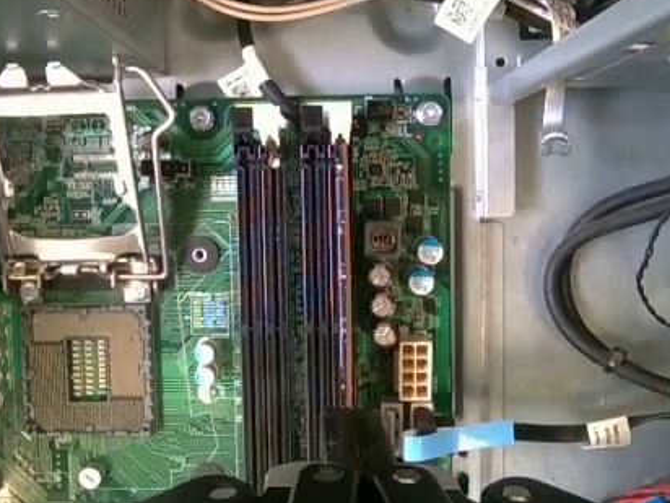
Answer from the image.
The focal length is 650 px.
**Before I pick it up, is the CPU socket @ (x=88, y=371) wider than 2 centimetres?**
yes

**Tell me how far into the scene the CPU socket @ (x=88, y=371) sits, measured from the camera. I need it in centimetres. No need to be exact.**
21 centimetres

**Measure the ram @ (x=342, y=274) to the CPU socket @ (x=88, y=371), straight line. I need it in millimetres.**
90 millimetres

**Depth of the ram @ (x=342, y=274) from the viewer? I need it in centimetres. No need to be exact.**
20 centimetres

